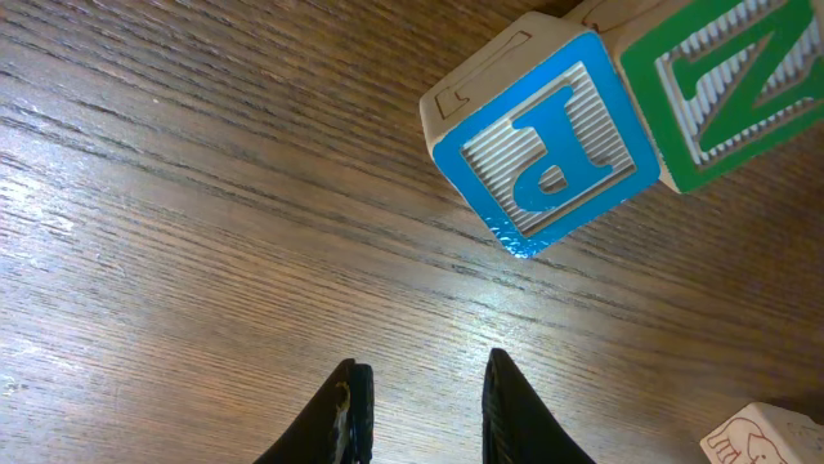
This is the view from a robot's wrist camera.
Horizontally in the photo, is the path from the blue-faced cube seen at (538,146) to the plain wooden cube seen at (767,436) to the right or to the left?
right

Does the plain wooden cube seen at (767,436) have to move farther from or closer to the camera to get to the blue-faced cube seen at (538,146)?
closer

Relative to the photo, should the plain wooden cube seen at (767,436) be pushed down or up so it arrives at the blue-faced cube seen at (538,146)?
up

